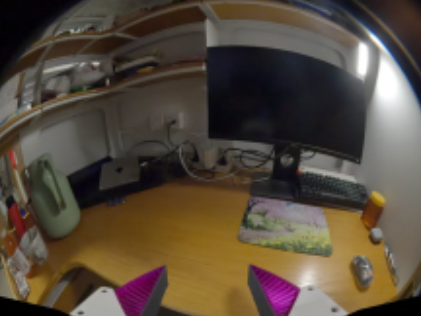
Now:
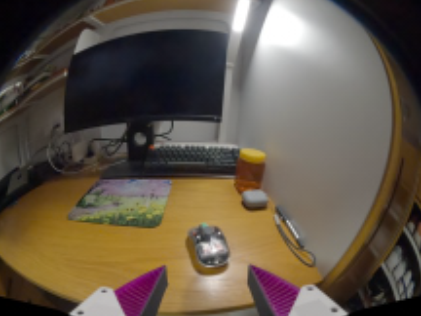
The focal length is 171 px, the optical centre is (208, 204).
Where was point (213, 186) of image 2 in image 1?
[350, 219]
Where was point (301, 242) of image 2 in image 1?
[394, 269]
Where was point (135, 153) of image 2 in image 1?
[279, 172]
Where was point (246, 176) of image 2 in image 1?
[371, 214]
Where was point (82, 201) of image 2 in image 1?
[248, 221]
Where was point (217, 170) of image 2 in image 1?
[350, 204]
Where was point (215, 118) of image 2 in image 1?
[357, 160]
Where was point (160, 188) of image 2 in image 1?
[318, 217]
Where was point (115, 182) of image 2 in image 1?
[273, 203]
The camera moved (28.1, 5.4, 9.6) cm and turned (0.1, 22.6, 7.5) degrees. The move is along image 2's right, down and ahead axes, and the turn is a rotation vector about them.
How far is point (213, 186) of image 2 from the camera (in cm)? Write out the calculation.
Match in image 1: (350, 219)
Lens distortion: too large to triangulate
Estimated depth: about 50.3 cm
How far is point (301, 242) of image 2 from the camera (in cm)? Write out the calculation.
Match in image 1: (394, 269)
Lens distortion: too large to triangulate
Estimated depth: about 31.5 cm
